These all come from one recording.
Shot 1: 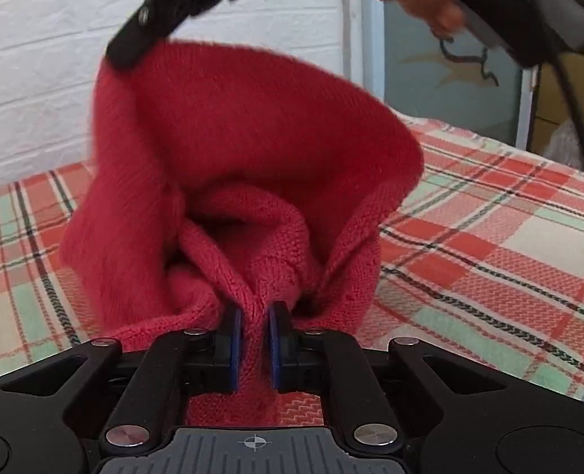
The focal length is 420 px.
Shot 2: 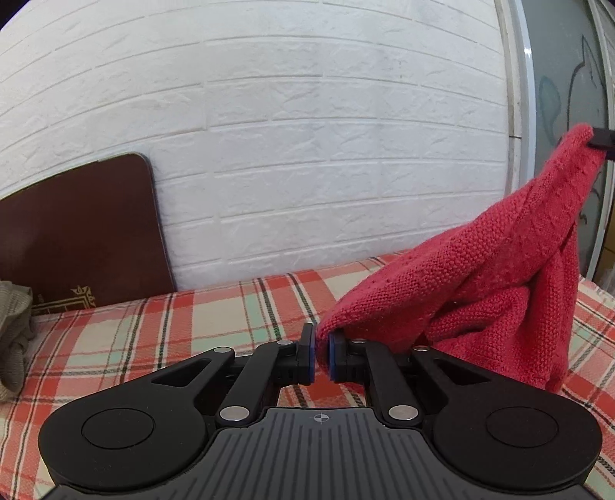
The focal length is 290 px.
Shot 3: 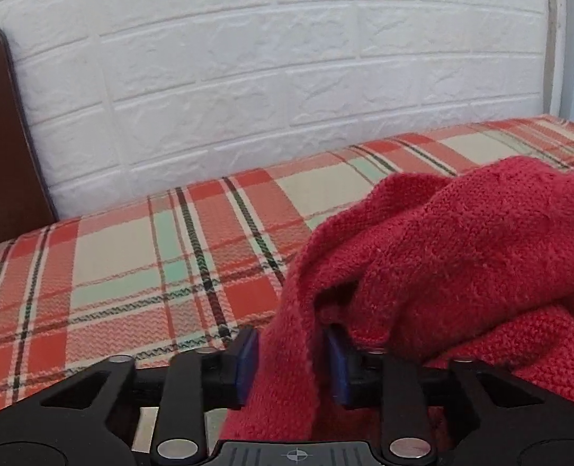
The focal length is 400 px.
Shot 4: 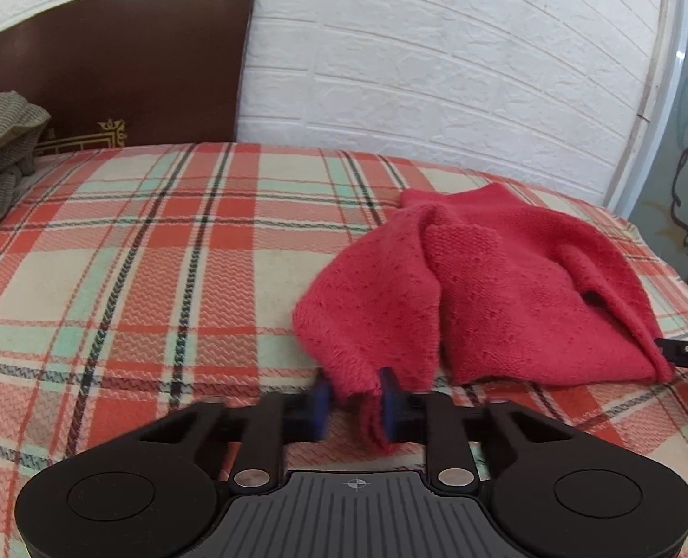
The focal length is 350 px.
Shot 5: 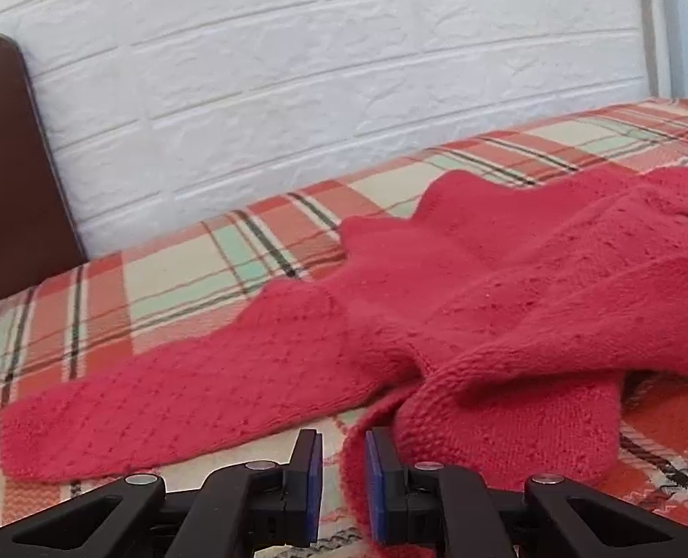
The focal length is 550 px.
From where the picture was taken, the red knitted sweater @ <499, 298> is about 244 millimetres away.
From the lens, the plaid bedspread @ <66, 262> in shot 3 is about 323 millimetres away.
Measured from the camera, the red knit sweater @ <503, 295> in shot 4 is 174 millimetres away.
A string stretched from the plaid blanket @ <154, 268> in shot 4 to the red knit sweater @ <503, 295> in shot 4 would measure 221 millimetres.
